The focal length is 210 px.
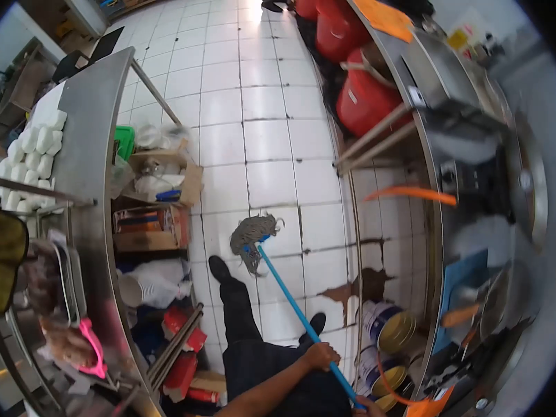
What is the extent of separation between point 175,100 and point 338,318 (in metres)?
1.961

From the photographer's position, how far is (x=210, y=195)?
4.252 feet

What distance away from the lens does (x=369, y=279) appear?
4.483 ft

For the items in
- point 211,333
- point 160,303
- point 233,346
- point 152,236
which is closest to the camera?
point 233,346

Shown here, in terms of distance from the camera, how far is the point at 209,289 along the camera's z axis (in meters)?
1.240

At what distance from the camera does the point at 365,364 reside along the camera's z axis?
114.0 cm

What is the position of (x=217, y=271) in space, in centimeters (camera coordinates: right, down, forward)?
(-36.9, 38.9, 124.0)

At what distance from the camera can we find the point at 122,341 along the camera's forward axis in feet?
1.275

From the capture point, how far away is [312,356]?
0.507 m

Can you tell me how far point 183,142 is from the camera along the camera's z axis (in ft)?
3.407

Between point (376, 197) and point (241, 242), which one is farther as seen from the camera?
point (376, 197)

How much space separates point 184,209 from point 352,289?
1.192m

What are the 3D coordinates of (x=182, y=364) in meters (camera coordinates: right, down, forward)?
(-0.534, 0.895, 0.886)

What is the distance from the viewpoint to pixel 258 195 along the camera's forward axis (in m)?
1.338

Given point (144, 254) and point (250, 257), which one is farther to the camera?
point (250, 257)

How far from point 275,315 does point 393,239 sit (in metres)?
1.003

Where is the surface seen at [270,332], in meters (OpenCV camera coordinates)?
(-0.038, 0.816, 1.241)

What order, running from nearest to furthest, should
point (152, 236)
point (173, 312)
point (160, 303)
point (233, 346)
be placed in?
point (233, 346) → point (160, 303) → point (152, 236) → point (173, 312)

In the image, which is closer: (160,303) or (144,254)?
(160,303)

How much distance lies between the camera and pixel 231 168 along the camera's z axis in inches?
52.29

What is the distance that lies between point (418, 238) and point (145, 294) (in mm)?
1764

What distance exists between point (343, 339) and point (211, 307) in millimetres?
987

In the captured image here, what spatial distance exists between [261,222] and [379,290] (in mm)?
1002
